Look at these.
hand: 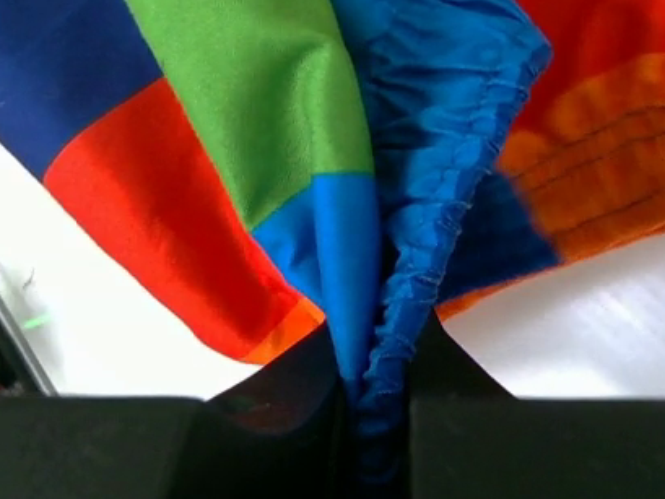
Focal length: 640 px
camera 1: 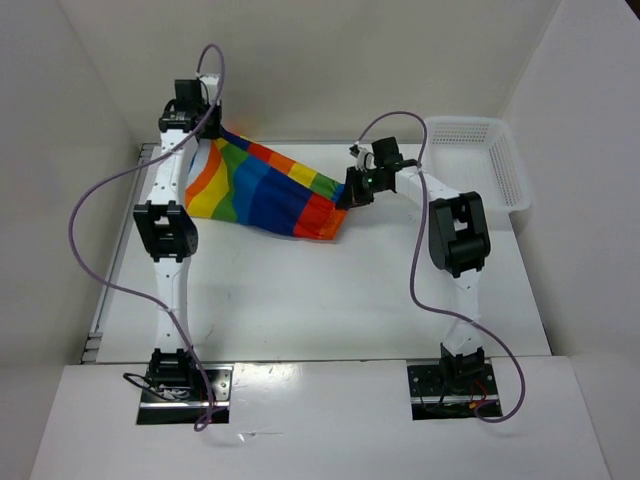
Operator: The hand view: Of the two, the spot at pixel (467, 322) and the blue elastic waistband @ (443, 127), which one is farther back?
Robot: The spot at pixel (467, 322).
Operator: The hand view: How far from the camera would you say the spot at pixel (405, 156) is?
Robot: About 10.7 cm.
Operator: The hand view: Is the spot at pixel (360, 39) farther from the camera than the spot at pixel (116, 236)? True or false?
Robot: False.
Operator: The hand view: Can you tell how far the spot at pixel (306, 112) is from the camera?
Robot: About 10.5 cm.
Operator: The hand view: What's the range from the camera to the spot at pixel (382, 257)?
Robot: About 10.2 cm.
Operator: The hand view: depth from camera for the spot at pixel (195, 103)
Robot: About 10.8 cm.
